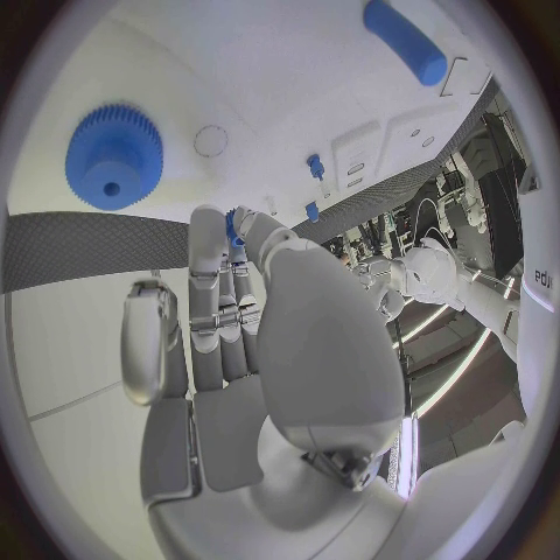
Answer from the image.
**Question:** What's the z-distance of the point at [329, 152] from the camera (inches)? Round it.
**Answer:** 5

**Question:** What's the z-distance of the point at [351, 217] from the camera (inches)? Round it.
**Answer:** 17

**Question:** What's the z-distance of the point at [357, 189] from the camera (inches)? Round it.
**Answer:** 10

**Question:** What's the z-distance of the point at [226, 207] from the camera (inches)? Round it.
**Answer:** 7

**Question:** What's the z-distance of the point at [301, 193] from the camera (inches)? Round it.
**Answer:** 8

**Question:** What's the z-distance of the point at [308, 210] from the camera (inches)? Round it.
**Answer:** 10

